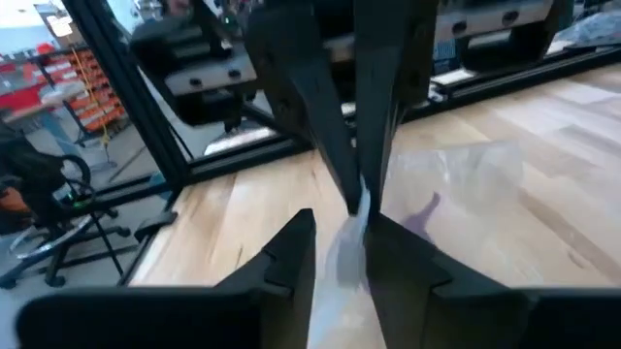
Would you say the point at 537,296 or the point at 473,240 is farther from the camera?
the point at 473,240
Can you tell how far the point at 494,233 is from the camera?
10.4 inches
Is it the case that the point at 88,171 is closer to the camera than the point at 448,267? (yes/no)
no
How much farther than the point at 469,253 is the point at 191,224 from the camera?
6.6 inches
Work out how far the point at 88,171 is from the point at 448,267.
138.0 inches
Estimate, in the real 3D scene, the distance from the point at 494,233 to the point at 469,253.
1.2 inches
